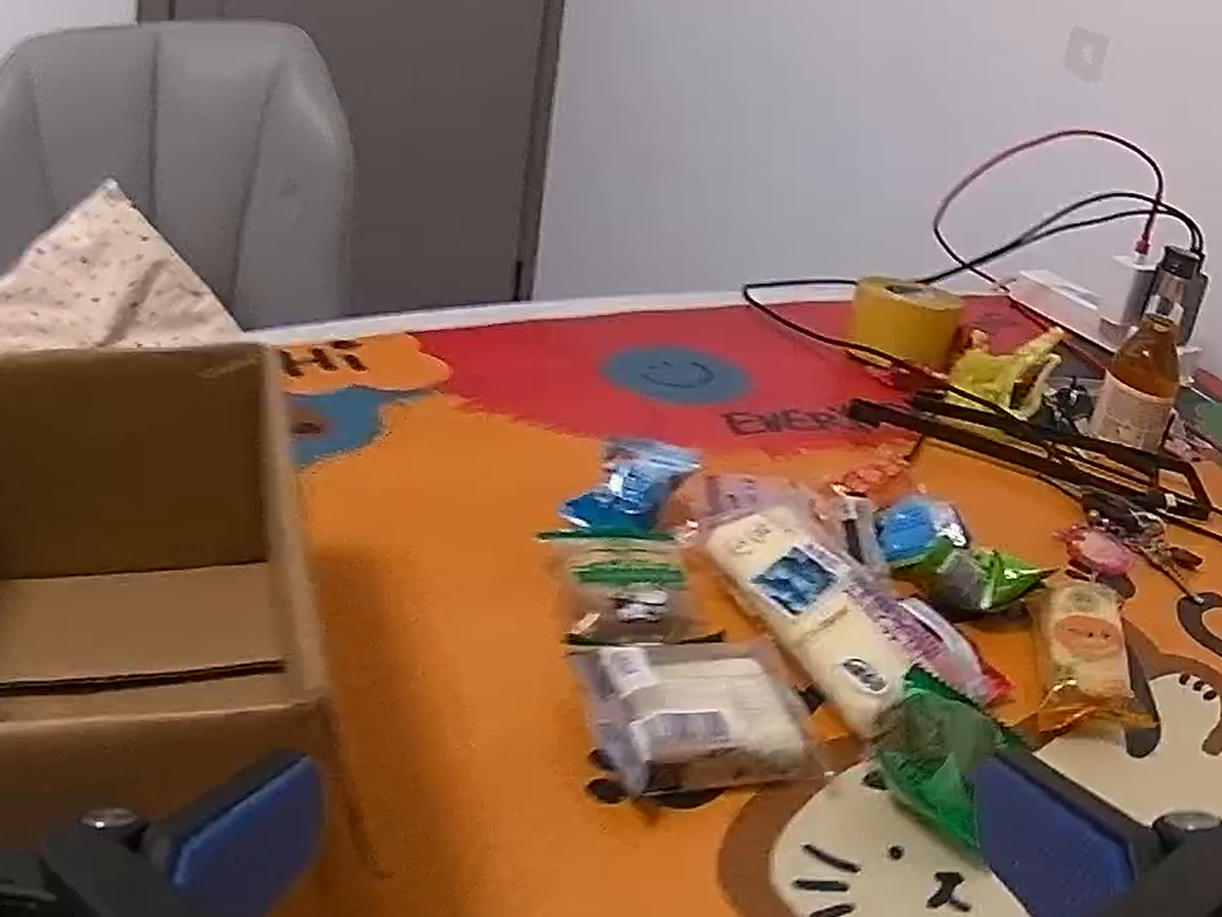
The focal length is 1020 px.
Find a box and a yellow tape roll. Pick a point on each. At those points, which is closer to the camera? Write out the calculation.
Box: pixel (43, 596), depth ≈ 35.6 cm
Yellow tape roll: pixel (910, 318), depth ≈ 68.9 cm
Compare the depths: 35.6 < 68.9
Answer: box
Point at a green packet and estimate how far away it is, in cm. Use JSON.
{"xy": [933, 739], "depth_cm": 32.9}
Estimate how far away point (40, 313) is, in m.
0.93
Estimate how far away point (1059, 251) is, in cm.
102.4
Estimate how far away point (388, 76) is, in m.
1.90
